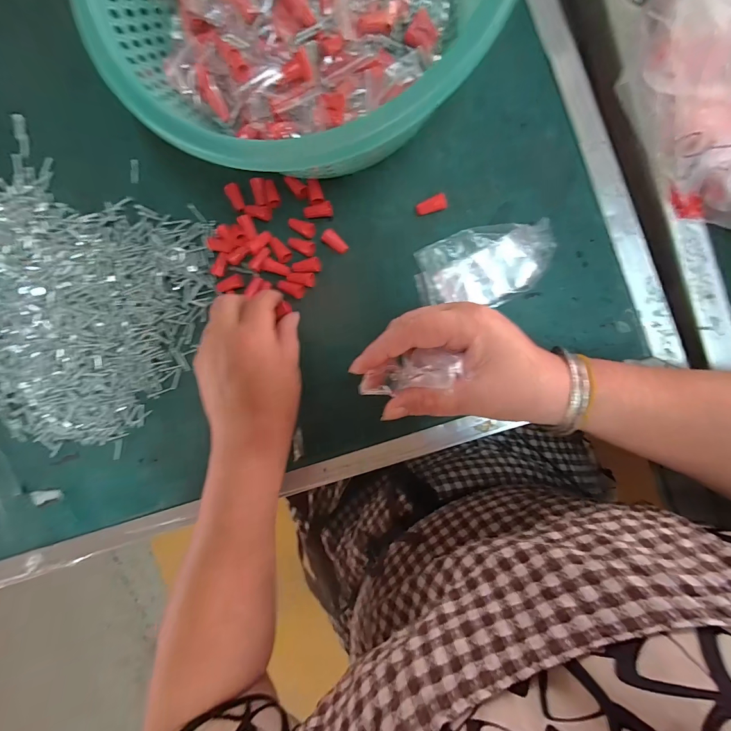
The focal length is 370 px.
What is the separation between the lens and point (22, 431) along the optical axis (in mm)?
373

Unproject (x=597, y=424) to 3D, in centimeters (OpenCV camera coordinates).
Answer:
(14.6, 3.7, 22.9)

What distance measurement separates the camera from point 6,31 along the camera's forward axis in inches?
14.15

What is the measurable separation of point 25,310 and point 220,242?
0.177m

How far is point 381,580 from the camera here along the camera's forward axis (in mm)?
302

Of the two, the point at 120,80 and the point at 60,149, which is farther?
the point at 60,149

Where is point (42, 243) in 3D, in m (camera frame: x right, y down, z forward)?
(-0.307, -0.116, 0.346)

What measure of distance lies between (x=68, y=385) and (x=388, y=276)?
0.309m

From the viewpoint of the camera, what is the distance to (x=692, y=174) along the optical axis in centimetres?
25.2

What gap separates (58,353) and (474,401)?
35.7 centimetres

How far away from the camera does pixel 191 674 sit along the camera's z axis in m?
0.253

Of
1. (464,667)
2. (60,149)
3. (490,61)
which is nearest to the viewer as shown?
(464,667)

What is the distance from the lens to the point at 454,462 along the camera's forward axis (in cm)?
38.4

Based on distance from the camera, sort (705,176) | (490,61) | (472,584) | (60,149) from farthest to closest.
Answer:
(60,149), (490,61), (705,176), (472,584)

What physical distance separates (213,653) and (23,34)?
22.85 inches

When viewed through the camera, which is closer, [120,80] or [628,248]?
[120,80]

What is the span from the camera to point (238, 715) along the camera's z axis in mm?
244

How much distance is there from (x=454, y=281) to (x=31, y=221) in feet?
1.316

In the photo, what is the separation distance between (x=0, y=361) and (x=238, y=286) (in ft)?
0.863

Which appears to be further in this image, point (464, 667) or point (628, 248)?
point (628, 248)

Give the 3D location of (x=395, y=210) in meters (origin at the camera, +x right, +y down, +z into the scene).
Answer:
(0.025, -0.133, 0.311)

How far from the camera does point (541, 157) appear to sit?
11.56 inches

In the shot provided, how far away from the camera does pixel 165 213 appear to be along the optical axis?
0.340m
